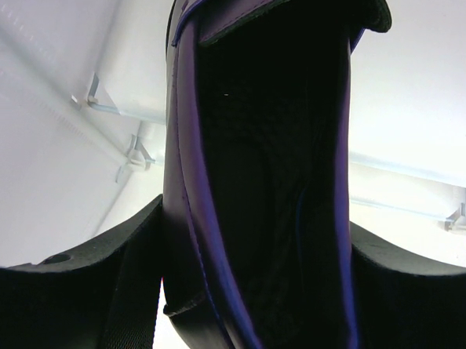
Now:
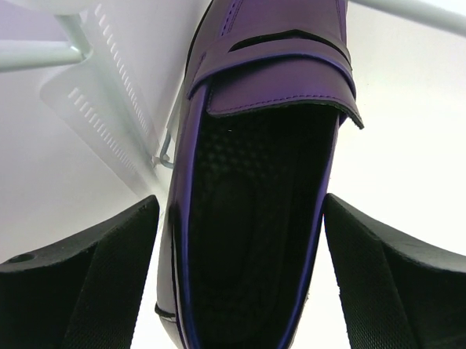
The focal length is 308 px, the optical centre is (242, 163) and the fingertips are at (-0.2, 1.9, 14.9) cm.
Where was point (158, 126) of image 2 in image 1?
[75, 65]
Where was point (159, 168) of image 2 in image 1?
[89, 111]
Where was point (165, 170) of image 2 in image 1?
[97, 114]
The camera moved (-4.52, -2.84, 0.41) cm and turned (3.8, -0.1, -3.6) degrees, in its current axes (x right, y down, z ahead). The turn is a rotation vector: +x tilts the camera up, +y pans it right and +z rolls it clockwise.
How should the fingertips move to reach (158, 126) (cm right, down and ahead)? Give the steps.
Same point in image 1: (75, 65)
Lens distortion: small
Corrected for the turn = (75, 65) rotated by (-3.8, 0.1, 3.6) degrees = (85, 77)
Parallax in x = 85 - 158 = -73 px
Pixels from centre = 85 - 242 = -157 px
Depth = (focal length * move right - pixels from centre * move ahead) / parallax = (308 * (-4.52) - (-157) * 0.41) / (-73) = (-1392.16 - (-64.37)) / (-73) = -1327.79 / (-73) = 18.2 cm
Right of the camera = (x - centre x) * depth / focal length = (158 - 242) * 18.2 / 308 = -5.0 cm
Down from the camera = (y - centre y) * depth / focal length = (126 - 163) * 18.2 / 308 = -2.2 cm
From the fingertips = (right, down, depth) - fingertips = (-5.0, -2.2, 18.2) - (-0.2, 1.9, 14.9) = (-4.8, -4.1, 3.3) cm
Between the fingers? no
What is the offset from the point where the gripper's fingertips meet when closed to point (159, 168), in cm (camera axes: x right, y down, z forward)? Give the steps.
Same point in image 1: (89, 111)
Lens distortion: small
Corrected for the turn = (89, 111) rotated by (-3.8, 0.1, 3.6) degrees = (94, 122)
Parallax in x = 94 - 159 = -65 px
Pixels from centre = 94 - 242 = -148 px
Depth = (focal length * move right - pixels from centre * move ahead) / parallax = (308 * (-4.52) - (-148) * 0.41) / (-65) = (-1392.16 - (-60.68)) / (-65) = -1331.48 / (-65) = 20.5 cm
Right of the camera = (x - centre x) * depth / focal length = (159 - 242) * 20.5 / 308 = -5.5 cm
Down from the camera = (y - centre y) * depth / focal length = (168 - 163) * 20.5 / 308 = 0.3 cm
From the fingertips = (right, down, depth) - fingertips = (-5.5, 0.3, 20.5) - (-0.2, 1.9, 14.9) = (-5.3, -1.6, 5.6) cm
Between the fingers? no
